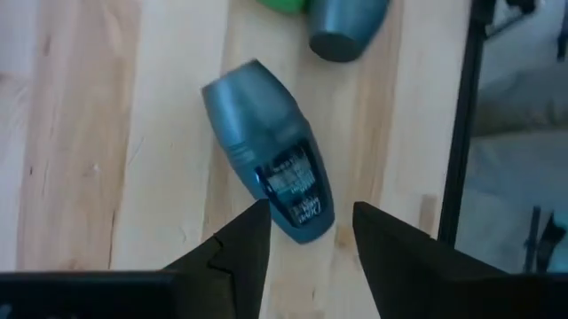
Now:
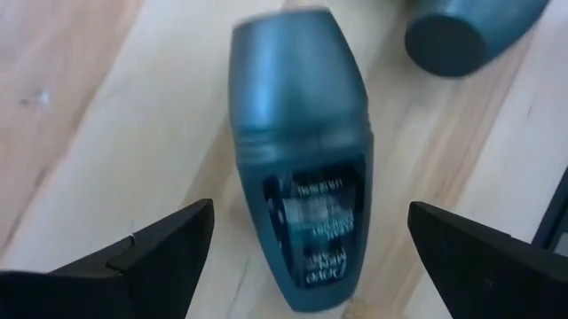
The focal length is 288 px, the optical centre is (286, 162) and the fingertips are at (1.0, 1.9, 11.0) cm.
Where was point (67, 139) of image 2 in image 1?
[120, 188]
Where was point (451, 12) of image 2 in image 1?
[329, 30]
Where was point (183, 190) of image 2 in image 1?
[203, 197]
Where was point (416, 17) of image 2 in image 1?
[312, 32]
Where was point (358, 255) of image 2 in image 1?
[327, 195]
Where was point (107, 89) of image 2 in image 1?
[132, 148]
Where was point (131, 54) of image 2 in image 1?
[138, 121]
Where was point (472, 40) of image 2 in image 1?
[348, 42]
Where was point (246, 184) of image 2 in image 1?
[243, 178]
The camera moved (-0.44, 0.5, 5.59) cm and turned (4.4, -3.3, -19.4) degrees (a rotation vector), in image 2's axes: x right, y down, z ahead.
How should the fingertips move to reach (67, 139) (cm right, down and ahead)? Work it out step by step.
Same point in image 1: (120, 188)
Lens distortion: small
With the camera's turn undone = (120, 188) rotated by (-4.4, 3.3, 19.4) degrees = (138, 156)
Shift in x = 138 - 67 = 71 px
Pixels from centre = 138 - 286 = -148 px
Depth = (focal length · move right - pixels from centre · move ahead) / shift = (288 · (-0.44) - (-148) · 5.59) / 71 = (-126.72 - (-827.32)) / 71 = 700.6 / 71 = 9.9 cm
Right of the camera = (x - centre x) · depth / focal length = (67 - 286) · 9.9 / 288 = -7.5 cm
Down from the camera = (y - centre y) · depth / focal length = (139 - 162) · 9.9 / 288 = -0.8 cm
Offset = (right, down, depth) - fingertips = (-7.5, -0.8, 9.9) - (1.0, 1.9, 11.0) = (-8.5, -2.7, -1.1) cm
Between the fingers? no
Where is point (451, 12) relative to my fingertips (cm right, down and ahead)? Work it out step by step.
Same point in image 1: (329, 30)
Lens distortion: small
With the camera's turn undone = (329, 30) rotated by (-4.4, 3.3, 19.4) degrees = (382, 78)
Shift in x = 382 - 451 = -69 px
Pixels from centre = 382 - 286 = 96 px
Depth = (focal length · move right - pixels from centre · move ahead) / shift = (288 · (-0.44) - 96 · 5.59) / (-69) = (-126.72 - 536.64) / (-69) = -663.36 / (-69) = 9.6 cm
Right of the camera = (x - centre x) · depth / focal length = (451 - 286) · 9.6 / 288 = 5.5 cm
Down from the camera = (y - centre y) · depth / focal length = (12 - 162) · 9.6 / 288 = -5.0 cm
Offset = (right, down, depth) - fingertips = (5.5, -5.0, 9.6) - (1.0, 1.9, 11.0) = (4.5, -6.9, -1.4) cm
Between the fingers? no
